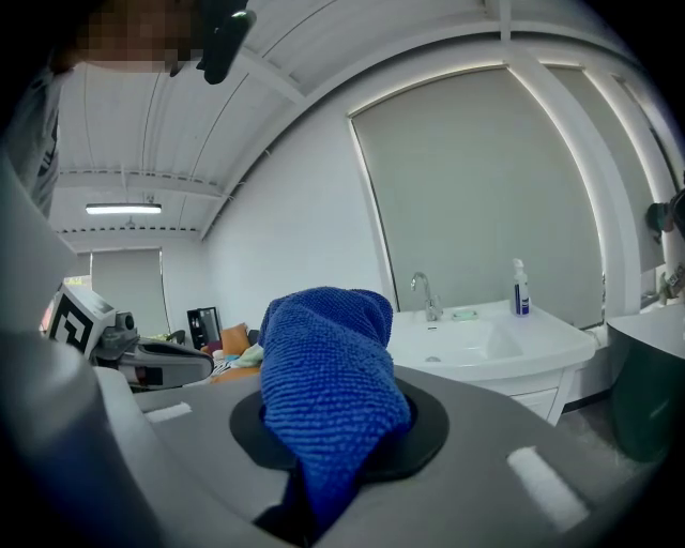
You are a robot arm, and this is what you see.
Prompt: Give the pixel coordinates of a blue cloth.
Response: (x=326, y=385)

